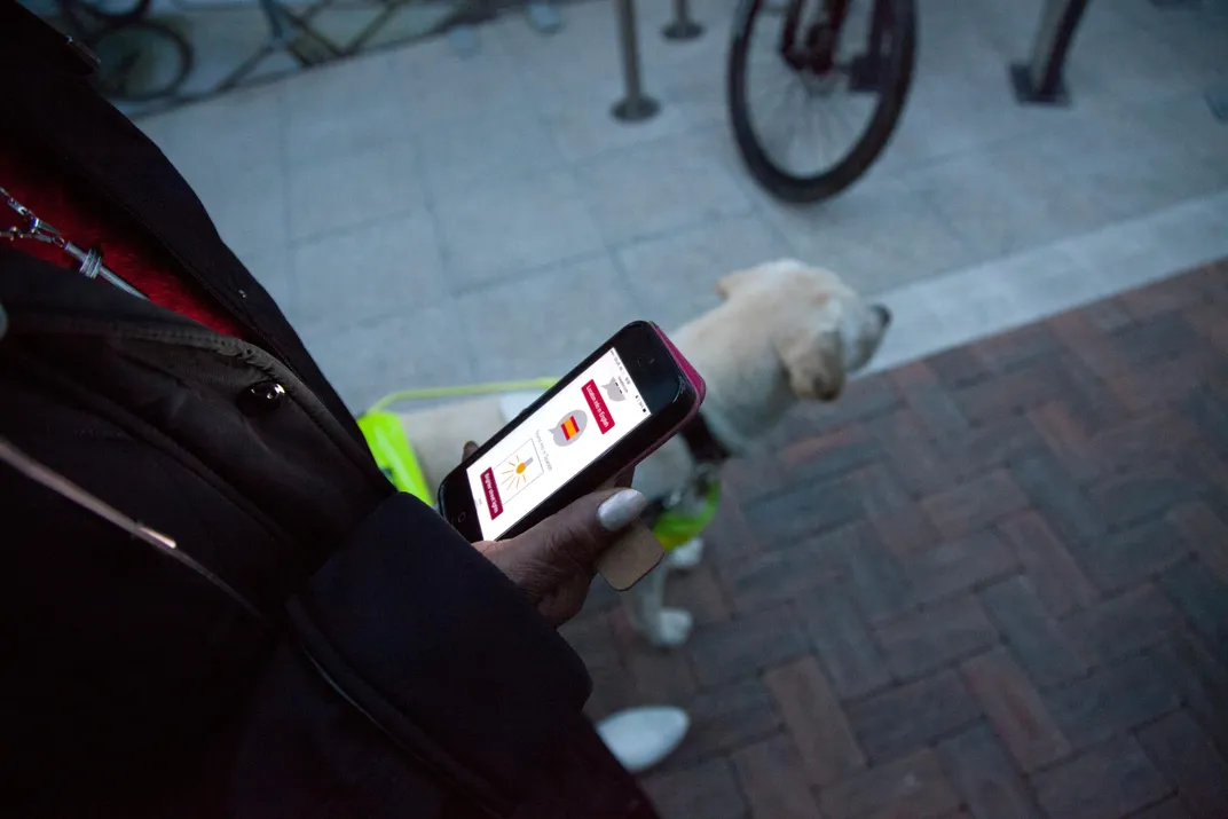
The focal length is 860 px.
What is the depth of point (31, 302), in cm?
52.2
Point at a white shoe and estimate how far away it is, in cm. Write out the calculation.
Location: (644, 734)
Edge pixels: (606, 743), (689, 724)
Size in pixels = √((689 - 606)² + (743 - 724)²) = 85 px
Actual size ≈ 13.6 cm
Depth = focal length × actual size / size in pixels = 860 × 13.6 / 85 = 137.6 cm
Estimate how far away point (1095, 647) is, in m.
1.426
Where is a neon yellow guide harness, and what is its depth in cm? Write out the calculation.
Location: (418, 487)
Edge pixels: (359, 418), (713, 516)
Size in pixels = √((713 - 359)² + (516 - 418)²) = 367 px
Actual size ≈ 47.7 cm
Depth = focal length × actual size / size in pixels = 860 × 47.7 / 367 = 111.8 cm
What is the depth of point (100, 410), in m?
0.563
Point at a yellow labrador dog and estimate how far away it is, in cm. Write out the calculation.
Location: (745, 395)
Edge pixels: (431, 483), (884, 307)
Size in pixels = √((884 - 431)² + (483 - 307)²) = 486 px
Actual size ≈ 72.1 cm
Depth = focal length × actual size / size in pixels = 860 × 72.1 / 486 = 127.6 cm
